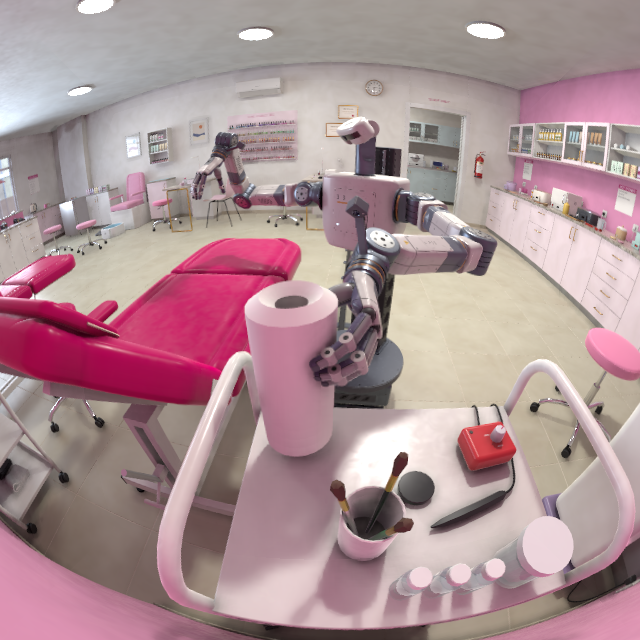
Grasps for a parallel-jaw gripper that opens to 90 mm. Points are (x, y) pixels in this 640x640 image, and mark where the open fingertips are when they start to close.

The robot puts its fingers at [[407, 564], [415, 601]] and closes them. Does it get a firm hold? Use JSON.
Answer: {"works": false, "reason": "blocked"}

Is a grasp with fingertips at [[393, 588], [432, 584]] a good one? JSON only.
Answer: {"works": true}

